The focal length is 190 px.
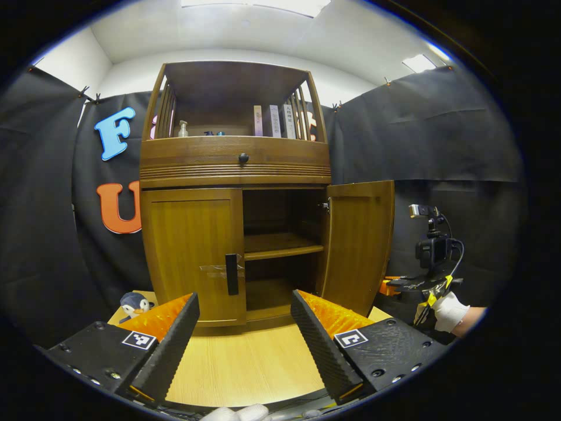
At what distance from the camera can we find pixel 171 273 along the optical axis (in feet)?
1.34

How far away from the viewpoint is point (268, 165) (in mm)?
490

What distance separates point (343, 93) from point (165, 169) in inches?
64.35

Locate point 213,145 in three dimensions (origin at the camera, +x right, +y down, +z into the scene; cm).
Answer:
(-16.6, -19.3, 43.3)

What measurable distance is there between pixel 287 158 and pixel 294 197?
0.33m

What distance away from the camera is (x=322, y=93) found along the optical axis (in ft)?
3.91

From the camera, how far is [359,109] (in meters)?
1.02

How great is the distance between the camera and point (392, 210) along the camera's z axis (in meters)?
0.37

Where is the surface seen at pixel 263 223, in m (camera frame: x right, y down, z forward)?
(-0.080, 0.067, 0.866)

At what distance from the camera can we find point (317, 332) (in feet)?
0.28

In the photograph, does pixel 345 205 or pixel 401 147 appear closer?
pixel 345 205

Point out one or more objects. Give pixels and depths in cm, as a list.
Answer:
- shoe cabinet (234, 169): 45.5 cm

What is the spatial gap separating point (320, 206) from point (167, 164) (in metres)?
0.49

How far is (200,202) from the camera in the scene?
0.43 m

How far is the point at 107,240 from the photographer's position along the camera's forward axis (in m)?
0.63

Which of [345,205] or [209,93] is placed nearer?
[345,205]

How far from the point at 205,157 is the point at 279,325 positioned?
0.71 m
